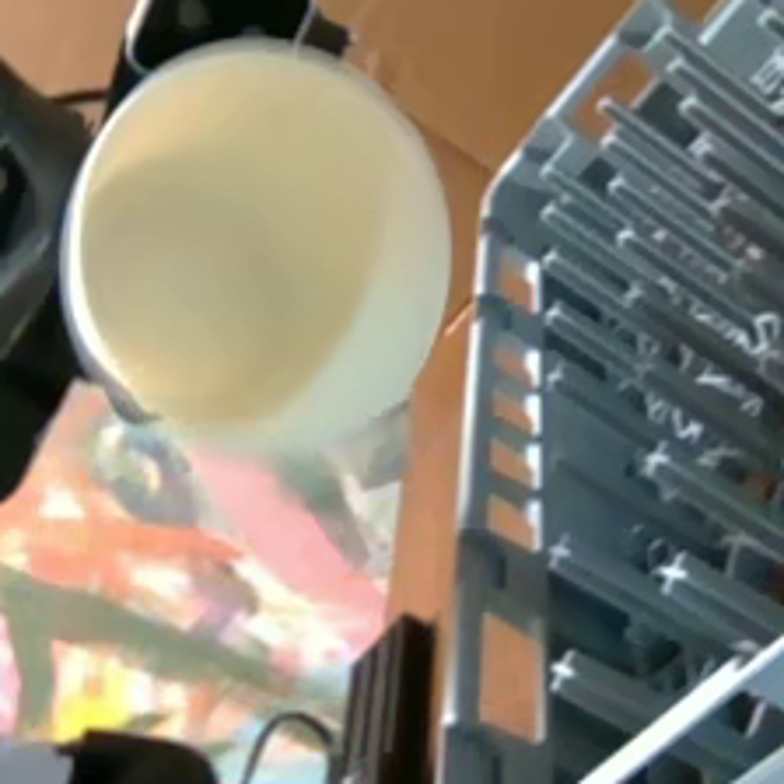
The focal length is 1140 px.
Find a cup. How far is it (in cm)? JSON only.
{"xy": [260, 225], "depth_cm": 25.2}
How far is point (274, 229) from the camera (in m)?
0.253
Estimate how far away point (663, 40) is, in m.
0.656
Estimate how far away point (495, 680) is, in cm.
42.3
